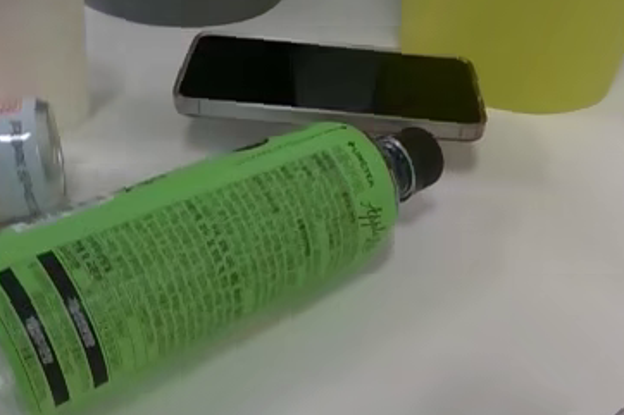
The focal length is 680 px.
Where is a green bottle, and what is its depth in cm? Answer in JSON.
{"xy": [71, 310], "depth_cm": 20.6}
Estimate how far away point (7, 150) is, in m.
0.282
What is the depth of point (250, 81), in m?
0.355
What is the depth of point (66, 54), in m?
0.339
